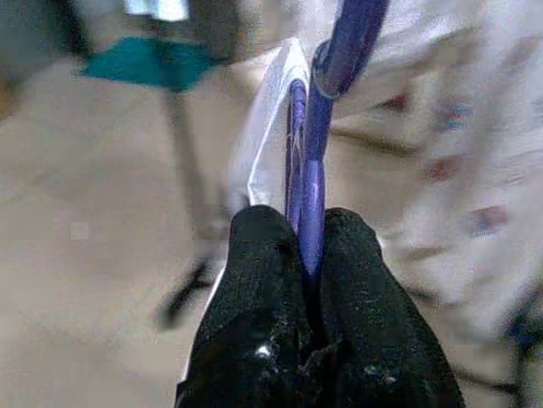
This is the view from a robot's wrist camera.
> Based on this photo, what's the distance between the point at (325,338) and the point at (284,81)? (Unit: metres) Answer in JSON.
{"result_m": 0.096}
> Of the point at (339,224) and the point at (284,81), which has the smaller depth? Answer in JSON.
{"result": "point at (339,224)"}
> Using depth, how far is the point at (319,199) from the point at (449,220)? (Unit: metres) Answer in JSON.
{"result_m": 0.626}
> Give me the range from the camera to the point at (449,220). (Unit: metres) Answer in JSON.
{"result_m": 0.654}
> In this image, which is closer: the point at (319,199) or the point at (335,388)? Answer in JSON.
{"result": "point at (335,388)"}
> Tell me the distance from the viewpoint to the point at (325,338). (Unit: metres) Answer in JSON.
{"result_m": 0.068}
